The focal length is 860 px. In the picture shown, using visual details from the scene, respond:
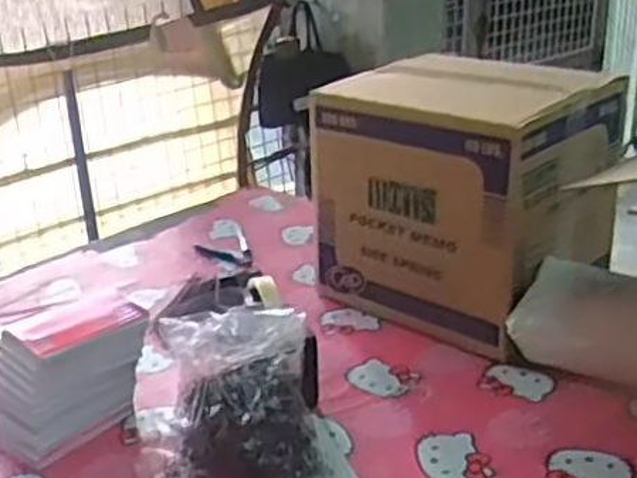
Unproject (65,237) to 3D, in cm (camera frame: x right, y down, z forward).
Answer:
(-62.2, -0.3, 209.0)

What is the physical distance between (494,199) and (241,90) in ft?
5.073

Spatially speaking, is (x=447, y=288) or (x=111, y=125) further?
(x=111, y=125)

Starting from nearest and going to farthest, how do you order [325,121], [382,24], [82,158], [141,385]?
[141,385] → [325,121] → [82,158] → [382,24]

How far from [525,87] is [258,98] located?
1487mm

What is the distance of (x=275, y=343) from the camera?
2.781ft

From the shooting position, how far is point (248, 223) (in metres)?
1.479

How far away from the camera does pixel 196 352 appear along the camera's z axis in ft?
2.681

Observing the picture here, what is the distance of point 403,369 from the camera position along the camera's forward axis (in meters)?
1.051

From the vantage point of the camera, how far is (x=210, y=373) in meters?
0.809

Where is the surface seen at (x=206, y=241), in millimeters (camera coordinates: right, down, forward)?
(-188, 5, 1435)

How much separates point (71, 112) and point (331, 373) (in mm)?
1238

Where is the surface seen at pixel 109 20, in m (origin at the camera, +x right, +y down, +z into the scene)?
(-0.512, -0.536, 2.084)

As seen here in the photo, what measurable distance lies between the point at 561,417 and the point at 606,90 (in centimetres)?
41.3

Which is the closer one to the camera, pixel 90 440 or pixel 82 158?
pixel 90 440

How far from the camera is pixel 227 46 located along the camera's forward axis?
7.738 ft

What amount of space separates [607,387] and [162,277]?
644mm

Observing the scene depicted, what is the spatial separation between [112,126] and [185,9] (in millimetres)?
372

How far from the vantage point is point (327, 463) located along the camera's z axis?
2.805 feet

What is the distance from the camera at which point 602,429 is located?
94.2 centimetres

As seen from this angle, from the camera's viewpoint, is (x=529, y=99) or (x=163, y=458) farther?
(x=529, y=99)

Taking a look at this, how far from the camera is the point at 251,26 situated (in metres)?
2.357

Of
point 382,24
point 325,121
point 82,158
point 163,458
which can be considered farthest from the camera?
point 382,24
